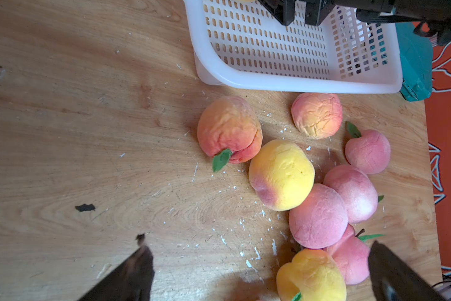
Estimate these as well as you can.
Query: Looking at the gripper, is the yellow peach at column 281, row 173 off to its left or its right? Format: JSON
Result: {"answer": "right"}
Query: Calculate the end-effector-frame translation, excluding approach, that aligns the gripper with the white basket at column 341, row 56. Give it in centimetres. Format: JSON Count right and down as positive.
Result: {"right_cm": 17.0, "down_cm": -4.0}
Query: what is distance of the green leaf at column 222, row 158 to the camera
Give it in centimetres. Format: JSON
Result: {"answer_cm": 21.9}
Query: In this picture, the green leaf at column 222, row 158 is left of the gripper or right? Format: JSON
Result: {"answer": "left"}
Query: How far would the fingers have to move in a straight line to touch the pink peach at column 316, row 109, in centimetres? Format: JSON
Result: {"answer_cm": 23.0}
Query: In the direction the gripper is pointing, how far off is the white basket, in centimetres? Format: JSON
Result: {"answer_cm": 35.9}
